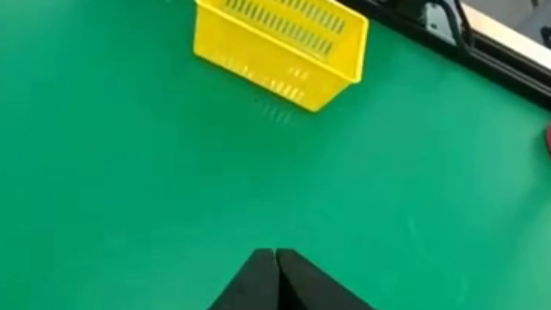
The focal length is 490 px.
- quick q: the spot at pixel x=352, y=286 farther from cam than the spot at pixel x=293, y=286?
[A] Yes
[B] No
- A
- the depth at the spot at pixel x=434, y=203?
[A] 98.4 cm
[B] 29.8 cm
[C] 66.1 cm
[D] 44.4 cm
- D
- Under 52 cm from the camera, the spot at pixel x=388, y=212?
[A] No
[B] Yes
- B
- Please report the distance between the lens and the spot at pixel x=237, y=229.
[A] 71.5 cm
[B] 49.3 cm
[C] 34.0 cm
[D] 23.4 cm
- C
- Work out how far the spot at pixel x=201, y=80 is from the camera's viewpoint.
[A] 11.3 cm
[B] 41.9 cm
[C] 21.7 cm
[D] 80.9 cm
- B
